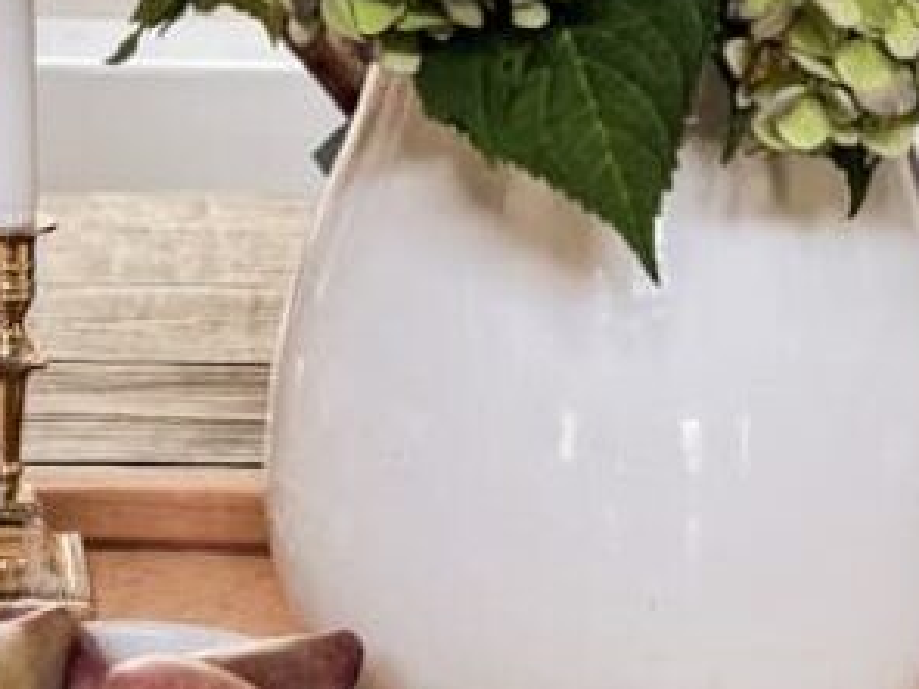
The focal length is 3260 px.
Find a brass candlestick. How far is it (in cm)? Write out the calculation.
Location: (20, 519)
Endpoints: (4, 616), (10, 228)
Size in the image = √((10 − 4)² + (616 − 228)²) = 388 px
Real size ≈ 14.0 cm
Distance = focal length × real size / size in the image = 3260 × 14.0 / 388 = 117.6 cm
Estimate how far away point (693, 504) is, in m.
0.96
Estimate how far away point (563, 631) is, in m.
0.97
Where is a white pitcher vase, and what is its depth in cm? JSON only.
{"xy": [622, 467], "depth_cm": 96.0}
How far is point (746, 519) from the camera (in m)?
0.96
